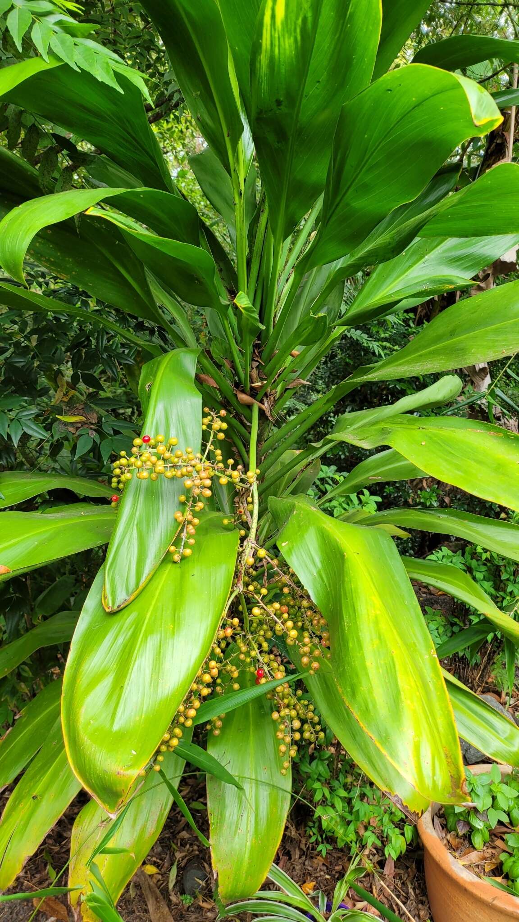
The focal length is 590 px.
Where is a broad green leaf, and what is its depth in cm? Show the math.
Pixel: (374, 651)
Opposite edges: (302, 502), (438, 800)
Span in the image = sqrt((438 - 302)^2 + (800 - 502)^2) = 328 px
Physical span: about 36.0 cm
Depth = focal length * physical span / span in the image = 590 * 36.0 / 328 = 64.8 cm
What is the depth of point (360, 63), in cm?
69.6
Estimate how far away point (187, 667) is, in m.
0.627
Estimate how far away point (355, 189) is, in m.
0.777
